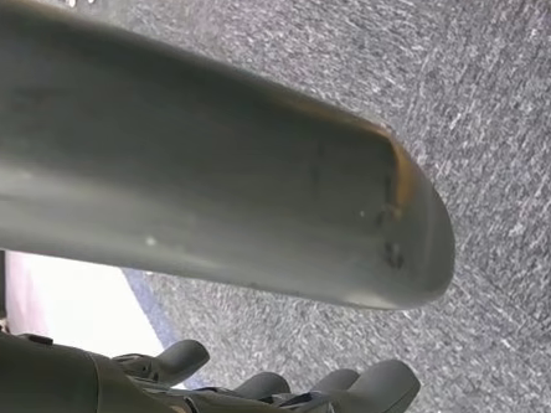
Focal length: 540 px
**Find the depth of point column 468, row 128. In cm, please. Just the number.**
67.4

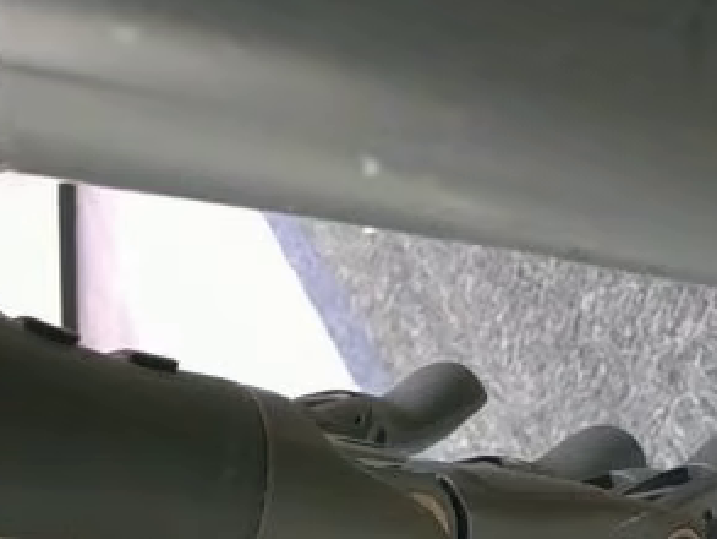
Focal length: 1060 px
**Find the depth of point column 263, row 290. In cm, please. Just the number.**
184.7

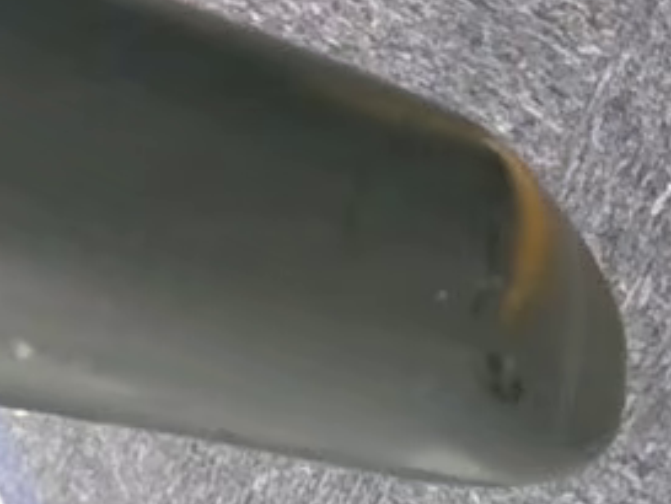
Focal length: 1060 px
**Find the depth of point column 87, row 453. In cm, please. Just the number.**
133.4

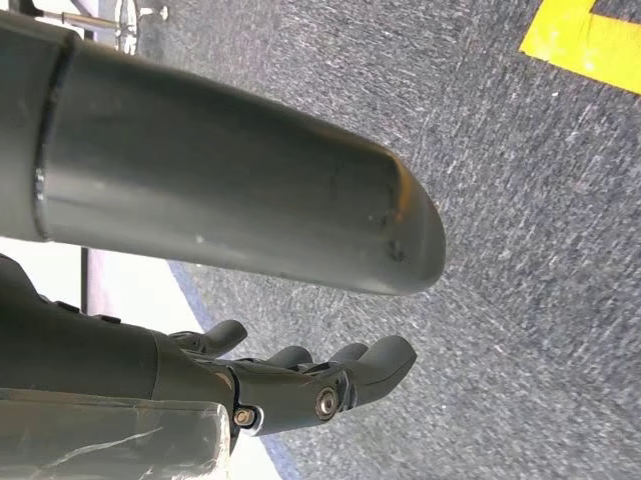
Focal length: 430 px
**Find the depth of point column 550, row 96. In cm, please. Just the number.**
56.9

